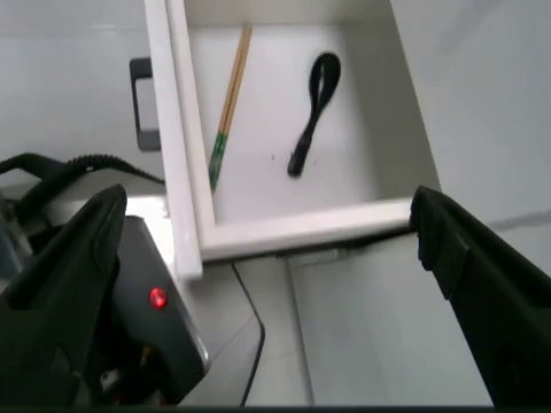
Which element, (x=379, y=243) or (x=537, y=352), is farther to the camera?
(x=379, y=243)

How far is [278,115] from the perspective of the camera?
0.455 metres

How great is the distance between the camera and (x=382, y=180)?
0.453 metres

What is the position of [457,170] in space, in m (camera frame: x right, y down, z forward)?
(0.132, -0.026, 0.286)

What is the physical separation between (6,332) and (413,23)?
33.7 cm

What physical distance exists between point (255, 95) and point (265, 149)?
0.226 feet

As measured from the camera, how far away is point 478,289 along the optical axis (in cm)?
9.4

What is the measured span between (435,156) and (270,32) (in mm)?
276

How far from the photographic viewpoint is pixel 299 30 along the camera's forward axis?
1.553ft

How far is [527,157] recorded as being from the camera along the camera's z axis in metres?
0.233

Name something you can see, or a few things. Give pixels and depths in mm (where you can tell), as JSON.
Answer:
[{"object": "spoon", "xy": [313, 108], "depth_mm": 452}, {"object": "drawer", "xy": [180, 126]}]

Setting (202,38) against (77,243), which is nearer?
(77,243)

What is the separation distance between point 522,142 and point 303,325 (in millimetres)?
478

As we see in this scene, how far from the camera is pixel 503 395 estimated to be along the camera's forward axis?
3.38 inches

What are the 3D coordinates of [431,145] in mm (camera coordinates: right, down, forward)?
(122, -49, 308)

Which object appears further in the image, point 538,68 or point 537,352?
point 538,68

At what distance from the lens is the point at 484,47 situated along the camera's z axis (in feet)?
0.820

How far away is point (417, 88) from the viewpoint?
12.36 inches
